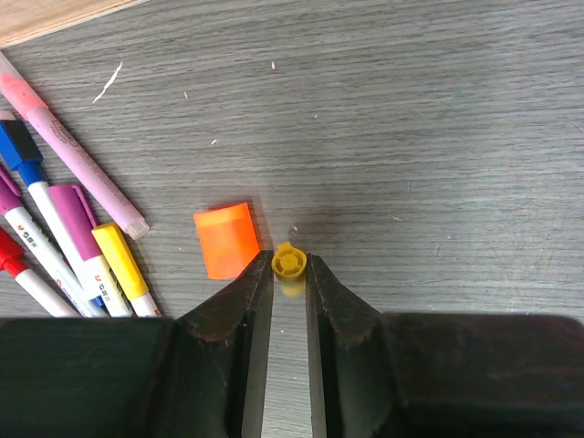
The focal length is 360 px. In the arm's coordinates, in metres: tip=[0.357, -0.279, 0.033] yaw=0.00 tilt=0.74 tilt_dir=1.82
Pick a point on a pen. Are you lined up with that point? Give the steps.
Pen: at (15, 88)
Where the gripper would land if lowered vertically: (287, 261)
Error right in the image ~ -0.139 m
Error up in the image ~ 0.074 m
Image right, in the arm's axes = (cos(yaw), sin(yaw)) = (cos(0.00), sin(0.00)) = (1.000, 0.000)
Image up, in the arm's axes = (-sin(yaw), cos(yaw)) = (0.000, 1.000)
Move = error right * image right + error up * image up = -0.139 * (1.000, 0.000) + 0.074 * (0.000, 1.000) = (-0.139, 0.074) m
New position = tip + move = (0.357, -0.279) + (-0.139, 0.074) = (0.218, -0.205) m
Distance to move = sqrt((-0.139)**2 + 0.074**2) = 0.157 m
Lined up (within 0.02 m)? 0.157 >= 0.02, so no
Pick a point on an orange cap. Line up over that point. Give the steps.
Orange cap: at (225, 232)
Where the gripper would land if lowered vertically: (287, 261)
Error right in the image ~ -0.028 m
Error up in the image ~ 0.010 m
Image right, in the arm's axes = (cos(yaw), sin(yaw)) = (cos(0.00), sin(0.00)) = (1.000, 0.000)
Image up, in the arm's axes = (-sin(yaw), cos(yaw)) = (0.000, 1.000)
Move = error right * image right + error up * image up = -0.028 * (1.000, 0.000) + 0.010 * (0.000, 1.000) = (-0.028, 0.010) m
New position = tip + move = (0.357, -0.279) + (-0.028, 0.010) = (0.329, -0.269) m
Distance to move = sqrt((-0.028)**2 + 0.010**2) = 0.030 m
Lined up before the move (within 0.02 m)? 0.030 >= 0.02, so no
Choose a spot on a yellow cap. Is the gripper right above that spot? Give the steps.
Yellow cap: at (108, 236)
Where the gripper would land if lowered vertically: (287, 261)
Error right in the image ~ -0.094 m
Error up in the image ~ 0.003 m
Image right, in the arm's axes = (cos(yaw), sin(yaw)) = (cos(0.00), sin(0.00)) = (1.000, 0.000)
Image up, in the arm's axes = (-sin(yaw), cos(yaw)) = (0.000, 1.000)
Move = error right * image right + error up * image up = -0.094 * (1.000, 0.000) + 0.003 * (0.000, 1.000) = (-0.094, 0.003) m
New position = tip + move = (0.357, -0.279) + (-0.094, 0.003) = (0.263, -0.276) m
Distance to move = sqrt((-0.094)**2 + 0.003**2) = 0.094 m
Lined up (within 0.02 m)? 0.094 >= 0.02, so no
